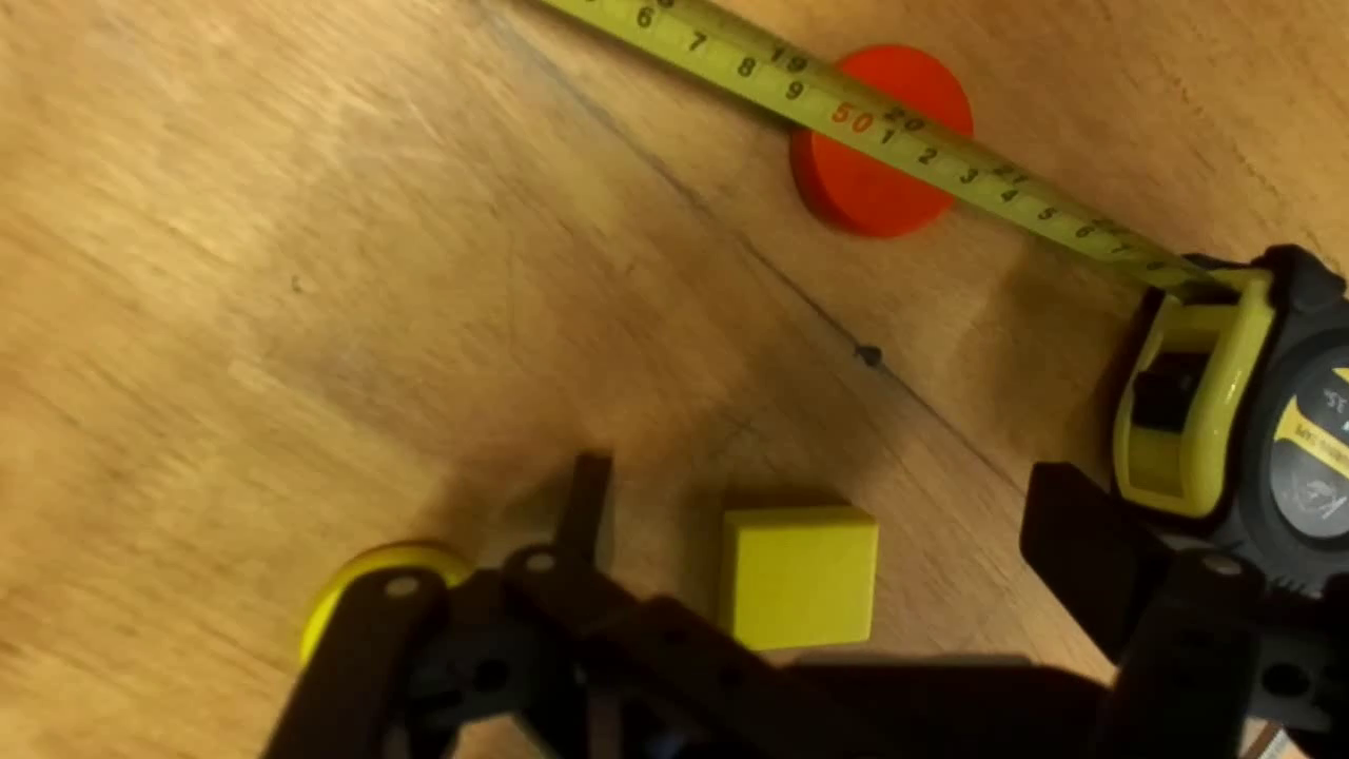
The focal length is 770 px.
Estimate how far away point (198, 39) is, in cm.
13.0
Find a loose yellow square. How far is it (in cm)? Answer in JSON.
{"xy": [804, 579], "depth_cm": 16.1}
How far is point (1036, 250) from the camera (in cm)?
17.5
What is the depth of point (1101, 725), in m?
0.075
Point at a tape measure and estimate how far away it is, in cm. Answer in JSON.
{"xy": [1306, 444], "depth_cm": 15.7}
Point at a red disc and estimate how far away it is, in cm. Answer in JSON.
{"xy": [880, 190], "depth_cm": 15.3}
